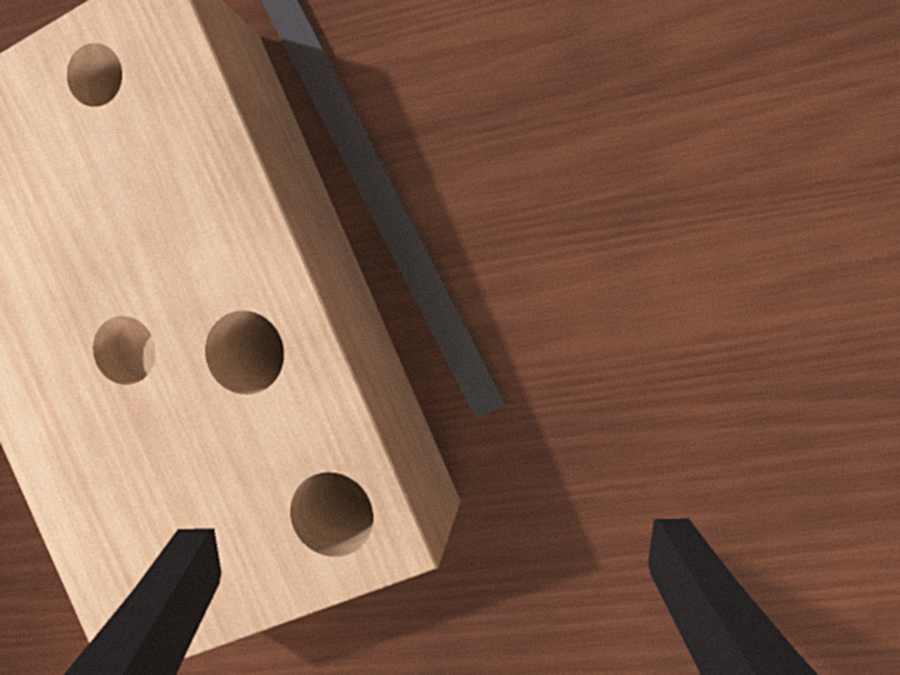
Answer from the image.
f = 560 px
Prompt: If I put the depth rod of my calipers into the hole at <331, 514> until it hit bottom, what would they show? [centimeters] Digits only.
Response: 3.7

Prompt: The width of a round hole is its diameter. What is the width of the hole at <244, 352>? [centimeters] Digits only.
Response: 2.0

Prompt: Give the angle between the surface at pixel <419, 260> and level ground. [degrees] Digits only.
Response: 0

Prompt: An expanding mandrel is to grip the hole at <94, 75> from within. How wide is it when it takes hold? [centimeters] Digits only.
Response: 1.5

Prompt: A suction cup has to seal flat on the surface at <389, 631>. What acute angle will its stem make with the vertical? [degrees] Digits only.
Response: 0

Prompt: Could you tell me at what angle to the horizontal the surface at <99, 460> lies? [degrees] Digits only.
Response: 0

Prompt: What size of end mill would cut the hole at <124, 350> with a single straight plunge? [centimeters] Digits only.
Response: 1.7

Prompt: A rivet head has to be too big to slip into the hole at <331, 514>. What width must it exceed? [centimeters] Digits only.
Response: 2.1

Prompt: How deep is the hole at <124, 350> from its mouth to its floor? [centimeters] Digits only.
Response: 0.8

